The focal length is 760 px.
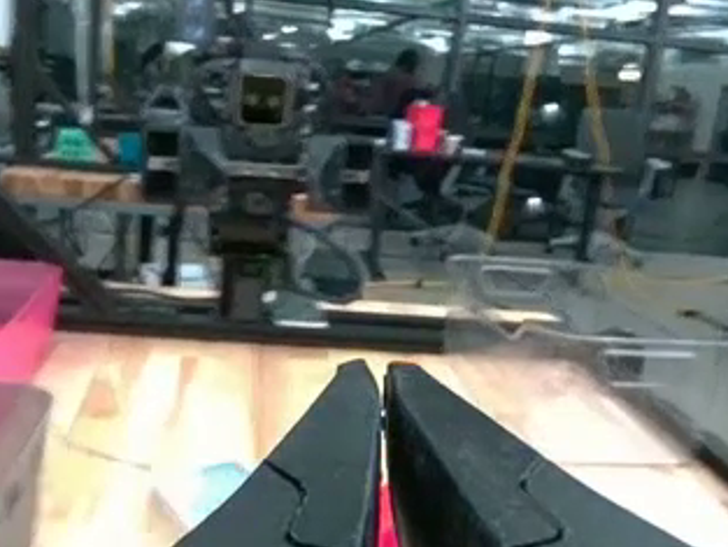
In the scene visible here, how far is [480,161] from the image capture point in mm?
4478

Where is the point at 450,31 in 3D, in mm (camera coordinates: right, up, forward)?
(484, 1379, 4391)

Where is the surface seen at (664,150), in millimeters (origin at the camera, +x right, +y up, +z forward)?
(1811, 748, 4721)

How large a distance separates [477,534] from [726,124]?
5235 mm

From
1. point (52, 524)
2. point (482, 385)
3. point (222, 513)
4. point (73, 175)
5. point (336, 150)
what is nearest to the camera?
point (222, 513)

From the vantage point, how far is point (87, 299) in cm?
73.6

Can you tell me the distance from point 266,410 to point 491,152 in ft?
13.159

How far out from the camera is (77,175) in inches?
68.60

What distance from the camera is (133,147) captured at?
1948mm

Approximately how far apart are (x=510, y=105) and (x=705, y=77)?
120.4 cm

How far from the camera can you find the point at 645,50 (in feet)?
15.007

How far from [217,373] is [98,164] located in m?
1.355

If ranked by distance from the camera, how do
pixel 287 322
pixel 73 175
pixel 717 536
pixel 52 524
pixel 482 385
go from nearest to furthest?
1. pixel 52 524
2. pixel 717 536
3. pixel 482 385
4. pixel 287 322
5. pixel 73 175

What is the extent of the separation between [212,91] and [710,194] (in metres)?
4.778

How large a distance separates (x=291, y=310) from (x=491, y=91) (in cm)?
394.4

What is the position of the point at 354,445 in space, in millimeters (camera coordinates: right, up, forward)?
(-1, -18, 79)

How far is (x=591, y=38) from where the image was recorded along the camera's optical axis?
177.65 inches

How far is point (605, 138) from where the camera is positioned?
465.4 centimetres

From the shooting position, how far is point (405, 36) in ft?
14.309

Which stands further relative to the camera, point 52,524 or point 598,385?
point 598,385

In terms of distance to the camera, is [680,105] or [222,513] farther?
[680,105]

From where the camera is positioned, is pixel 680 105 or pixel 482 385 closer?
pixel 482 385

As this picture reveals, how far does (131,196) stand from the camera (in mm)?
1728
